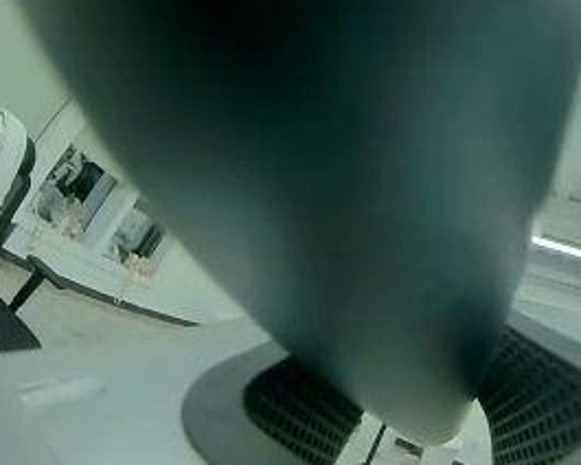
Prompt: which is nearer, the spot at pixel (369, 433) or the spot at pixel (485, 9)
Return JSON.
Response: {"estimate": "spot at pixel (485, 9)"}

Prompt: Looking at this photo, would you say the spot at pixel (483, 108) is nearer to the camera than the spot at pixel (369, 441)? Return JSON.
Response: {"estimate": true}

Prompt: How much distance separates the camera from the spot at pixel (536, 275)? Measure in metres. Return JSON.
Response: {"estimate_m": 3.32}

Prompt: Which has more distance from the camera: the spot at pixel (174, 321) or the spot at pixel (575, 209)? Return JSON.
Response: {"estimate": "spot at pixel (174, 321)"}

